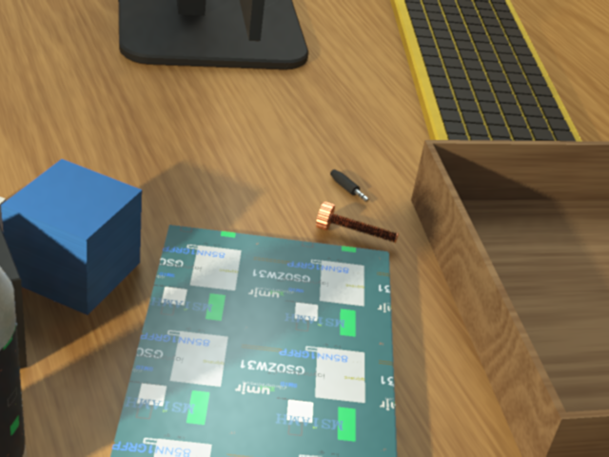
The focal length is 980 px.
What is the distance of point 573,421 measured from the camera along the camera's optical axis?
0.510m

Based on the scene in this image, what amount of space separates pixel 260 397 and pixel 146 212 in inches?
7.83

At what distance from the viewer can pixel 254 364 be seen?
56.6 cm

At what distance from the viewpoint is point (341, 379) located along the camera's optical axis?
56.4 cm

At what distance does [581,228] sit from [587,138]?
0.144 meters

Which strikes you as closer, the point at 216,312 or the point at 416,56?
the point at 216,312

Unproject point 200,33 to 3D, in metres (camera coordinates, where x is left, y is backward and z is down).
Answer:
(0.095, -0.893, -0.177)

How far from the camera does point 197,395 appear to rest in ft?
1.776

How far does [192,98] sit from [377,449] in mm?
395

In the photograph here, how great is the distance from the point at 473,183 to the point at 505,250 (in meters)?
0.064

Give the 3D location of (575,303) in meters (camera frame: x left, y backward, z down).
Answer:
(-0.185, -0.665, 0.051)

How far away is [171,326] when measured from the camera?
0.582 metres

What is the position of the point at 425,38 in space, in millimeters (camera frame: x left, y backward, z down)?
(-115, -928, -180)

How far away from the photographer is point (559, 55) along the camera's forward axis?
0.975 m

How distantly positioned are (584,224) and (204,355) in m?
0.332

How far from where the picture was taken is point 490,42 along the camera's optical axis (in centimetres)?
94.6

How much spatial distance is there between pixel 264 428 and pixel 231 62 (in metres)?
0.424

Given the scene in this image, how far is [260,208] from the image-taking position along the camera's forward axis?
28.01 inches

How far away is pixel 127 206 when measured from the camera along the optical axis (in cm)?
60.0
